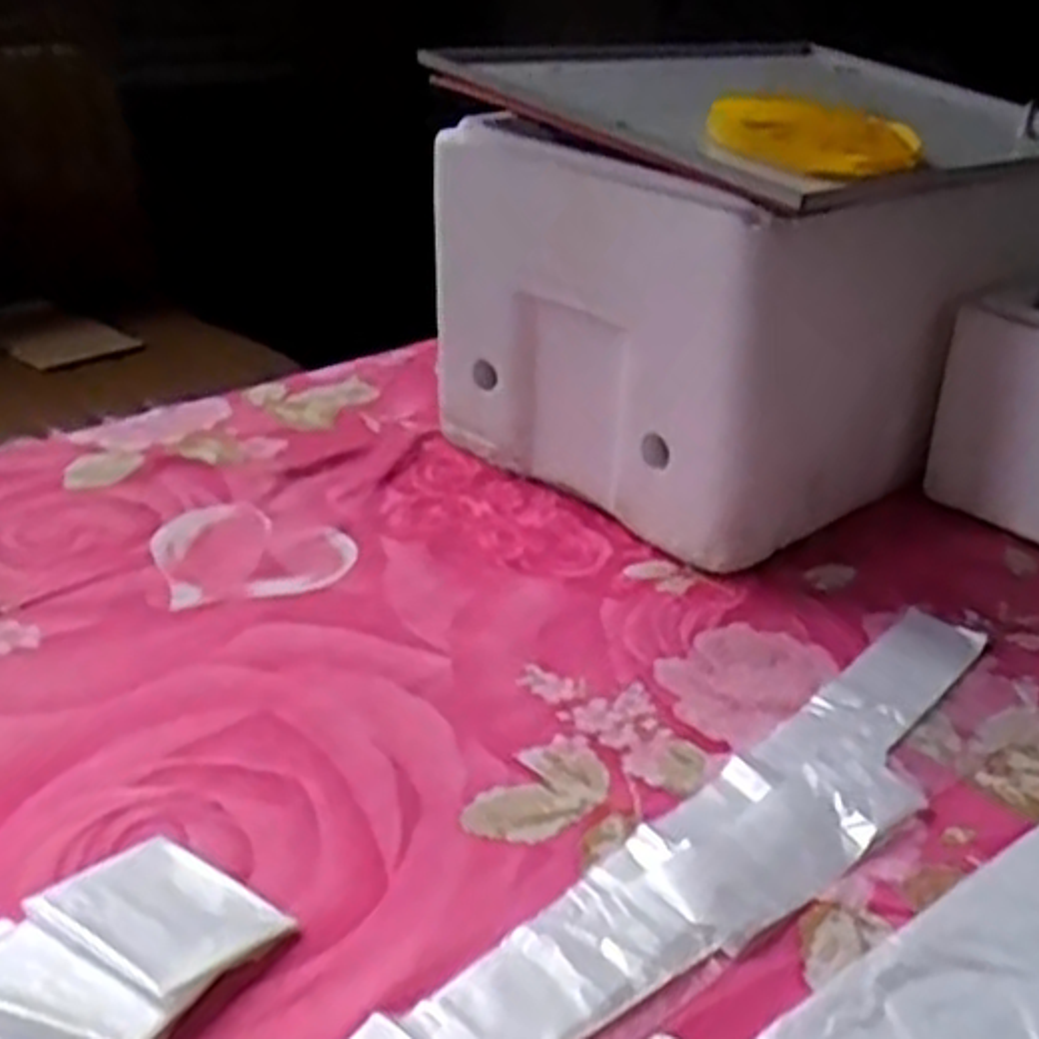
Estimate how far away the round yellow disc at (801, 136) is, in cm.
76.3
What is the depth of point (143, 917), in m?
0.478
